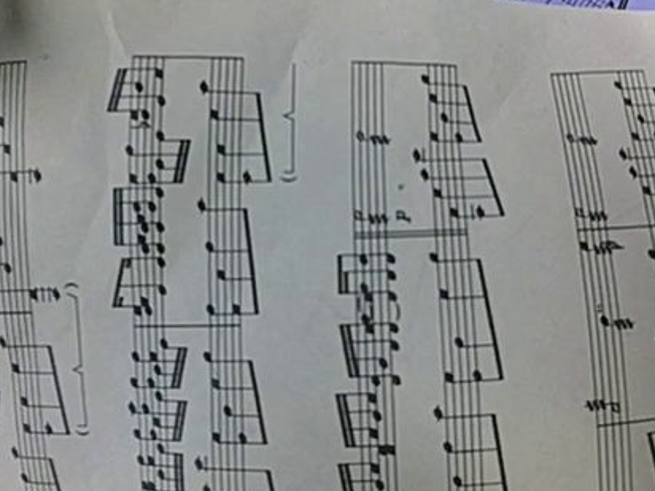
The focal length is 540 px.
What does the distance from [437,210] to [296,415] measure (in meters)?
0.049

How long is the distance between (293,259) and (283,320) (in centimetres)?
1.2

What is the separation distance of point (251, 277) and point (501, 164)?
0.057 meters

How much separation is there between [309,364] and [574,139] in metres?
0.073

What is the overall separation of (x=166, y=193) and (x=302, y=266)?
0.117ft

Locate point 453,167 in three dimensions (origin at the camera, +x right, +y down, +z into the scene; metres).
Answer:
(0.026, -0.016, 0.110)

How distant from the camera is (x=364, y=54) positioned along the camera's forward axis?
0.403ft

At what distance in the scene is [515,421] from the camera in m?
0.092

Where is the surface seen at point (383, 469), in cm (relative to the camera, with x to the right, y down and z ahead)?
(1.0, 4.2, 9.4)

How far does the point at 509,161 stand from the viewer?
10.8 cm

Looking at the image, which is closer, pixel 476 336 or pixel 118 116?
pixel 476 336

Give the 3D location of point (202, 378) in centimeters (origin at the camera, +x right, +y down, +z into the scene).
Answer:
(-2.6, 2.7, 10.6)

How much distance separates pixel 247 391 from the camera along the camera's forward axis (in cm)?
10.4

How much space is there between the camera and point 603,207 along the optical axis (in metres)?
0.101

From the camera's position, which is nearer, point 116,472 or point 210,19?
point 116,472

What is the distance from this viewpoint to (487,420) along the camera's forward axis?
0.093m

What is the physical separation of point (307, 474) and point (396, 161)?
66 mm

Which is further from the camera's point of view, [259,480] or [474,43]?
[474,43]

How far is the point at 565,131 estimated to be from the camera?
10.7 centimetres

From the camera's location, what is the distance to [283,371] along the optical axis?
0.104 meters

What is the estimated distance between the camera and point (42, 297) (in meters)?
0.112
